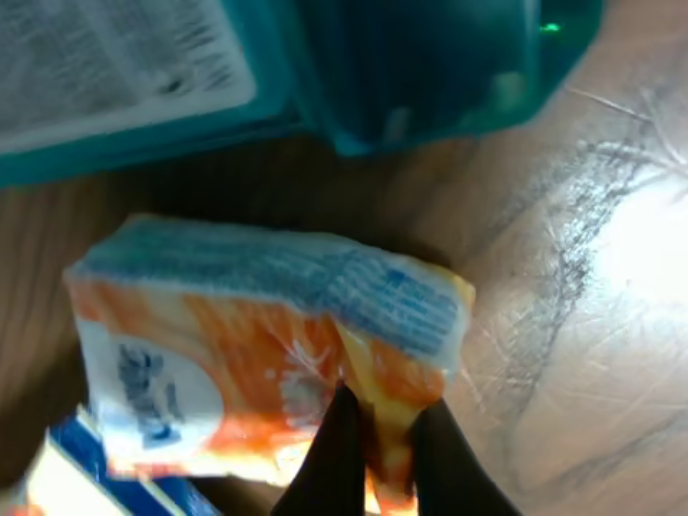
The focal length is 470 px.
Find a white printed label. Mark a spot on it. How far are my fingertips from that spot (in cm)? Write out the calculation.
Where the fingertips would meet: at (376, 427), depth ~ 9.5 cm
White printed label: at (156, 400), depth ~ 9.1 cm
Forward = object depth - fingertip depth = 9.1 - 9.5 = -0.4 cm
Right of the fingertips ~ -4.3 cm
Down from the fingertips ~ -0.7 cm
Distance = sqrt(forward**2 + right**2 + down**2) = sqrt((-0.4)**2 + (-4.3)**2 + (-0.7)**2) = 4.4 cm
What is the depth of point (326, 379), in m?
0.085
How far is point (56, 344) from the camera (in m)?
0.120
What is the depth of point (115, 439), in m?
0.094
